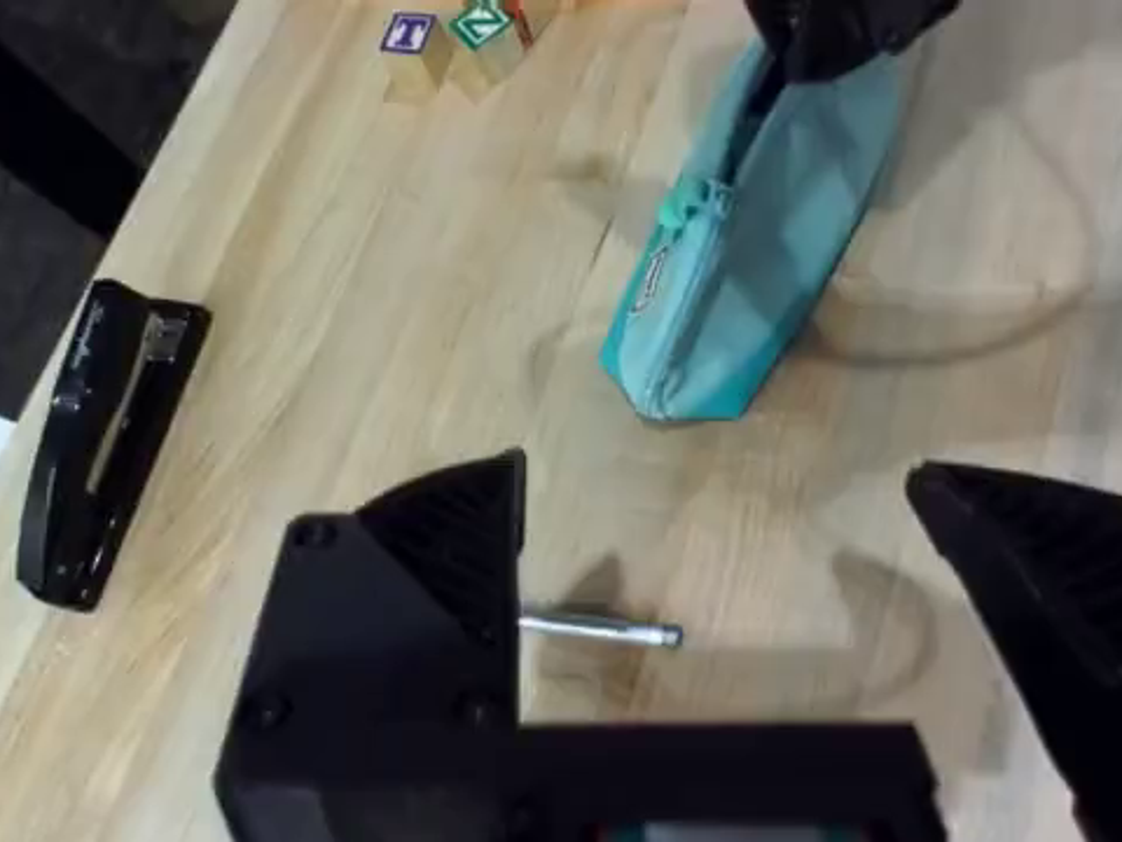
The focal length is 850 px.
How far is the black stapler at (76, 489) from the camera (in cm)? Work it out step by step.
Physical span ≈ 16.9 cm
Edges: (35, 595), (153, 299)
Span in the image = √((153 − 35)² + (595 − 299)²) = 319 px
Depth = focal length × physical span / span in the image = 850 × 16.9 / 319 = 45.0 cm
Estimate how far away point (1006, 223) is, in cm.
40.8
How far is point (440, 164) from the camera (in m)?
0.504
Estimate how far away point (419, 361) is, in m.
0.465
